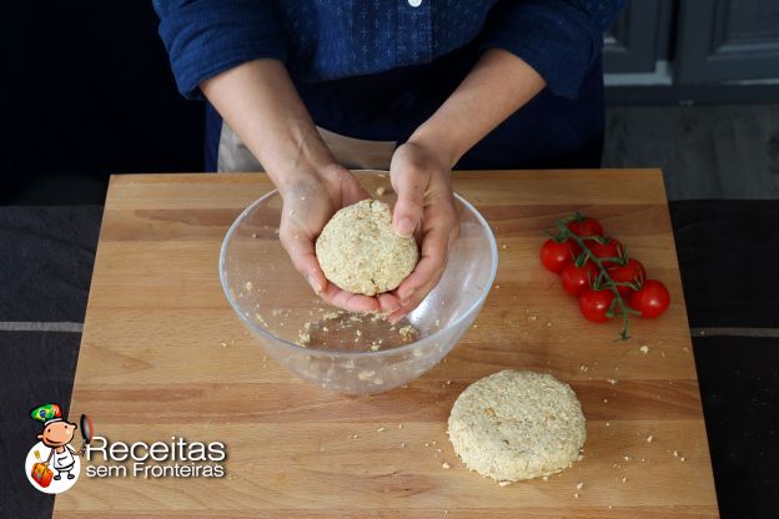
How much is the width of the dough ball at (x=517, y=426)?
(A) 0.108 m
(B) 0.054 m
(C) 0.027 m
A
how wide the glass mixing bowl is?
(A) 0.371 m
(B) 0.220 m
B
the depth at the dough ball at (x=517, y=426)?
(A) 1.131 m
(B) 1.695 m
A
